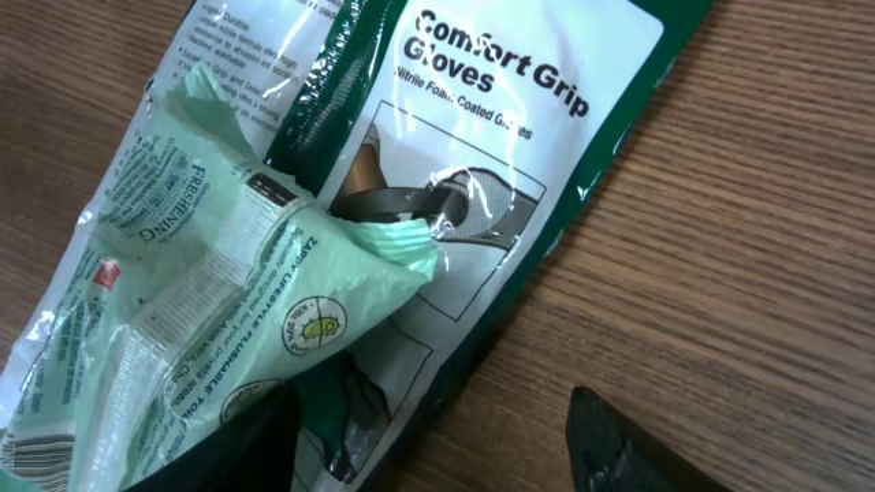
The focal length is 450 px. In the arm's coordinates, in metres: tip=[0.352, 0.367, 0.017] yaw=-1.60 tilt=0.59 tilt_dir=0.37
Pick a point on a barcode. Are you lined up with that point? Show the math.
Barcode: at (37, 458)
Going straight down, the gripper lands at: (449, 391)
Gap right in the picture ≈ -0.091 m
Gap up in the picture ≈ -0.015 m
Picture right, in the arm's axes = (cos(yaw), sin(yaw)) = (cos(-1.60), sin(-1.60)) = (-0.029, -1.000)
Picture up, in the arm's axes = (-sin(yaw), cos(yaw)) = (1.000, -0.029)
Move = gap right · picture right + gap up · picture up = -0.091 · (-0.029, -1.000) + (-0.015) · (1.000, -0.029) = (-0.012, 0.091) m
New position = tip + move = (0.352, 0.367) + (-0.012, 0.091) = (0.340, 0.458) m
Length of the move = √((-0.012)² + 0.091²) = 0.092 m
Lined up (within 0.02 m)? 0.092 ≥ 0.02, so no
